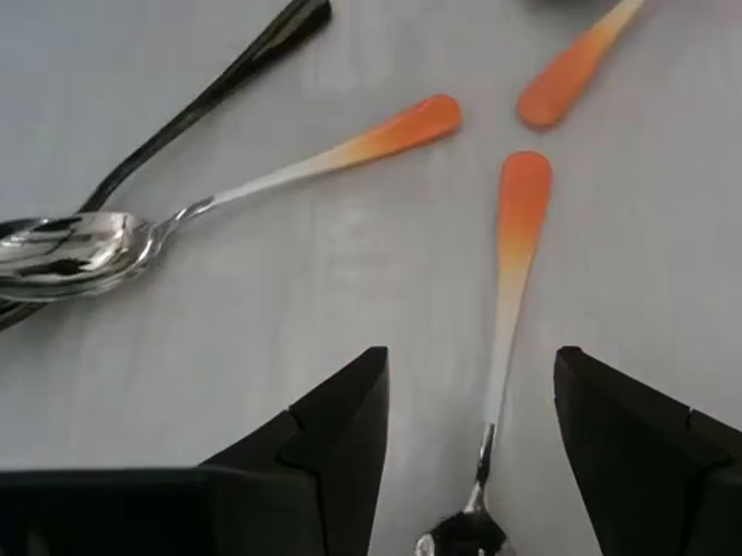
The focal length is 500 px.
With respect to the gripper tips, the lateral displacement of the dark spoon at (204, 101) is 9.7 cm to the left.
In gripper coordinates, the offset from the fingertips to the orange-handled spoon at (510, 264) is 1.7 cm to the right, 0.5 cm up and 5.8 cm forward.
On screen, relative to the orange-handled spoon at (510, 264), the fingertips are lower.
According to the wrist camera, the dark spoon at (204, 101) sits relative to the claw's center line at 5.6 cm up.
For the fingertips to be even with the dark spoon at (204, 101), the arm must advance 11.0 cm.
